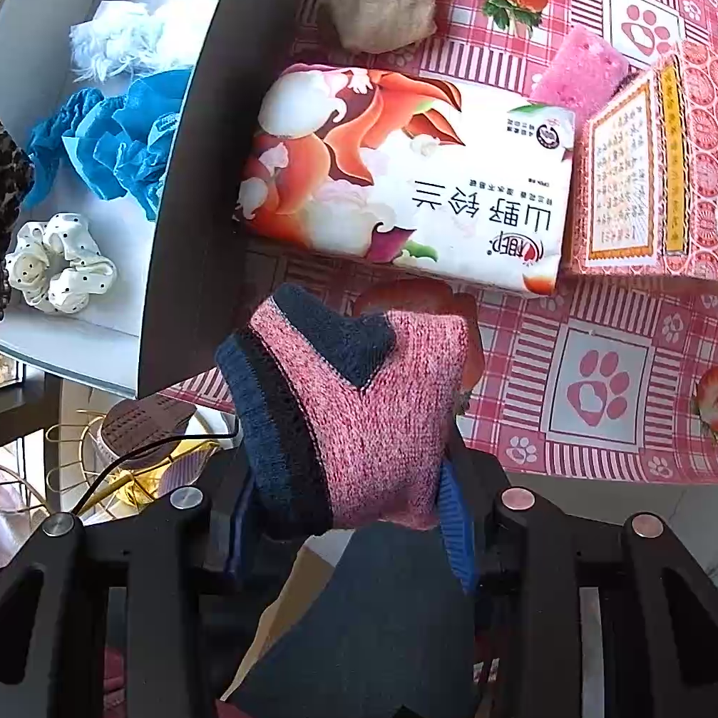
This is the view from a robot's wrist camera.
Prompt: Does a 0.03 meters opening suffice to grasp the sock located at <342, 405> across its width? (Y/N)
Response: N

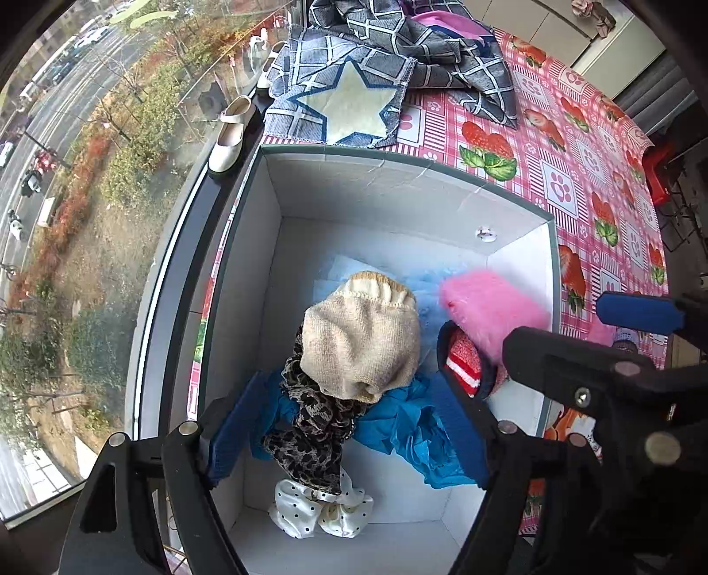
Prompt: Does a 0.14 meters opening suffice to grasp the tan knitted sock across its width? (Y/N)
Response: Y

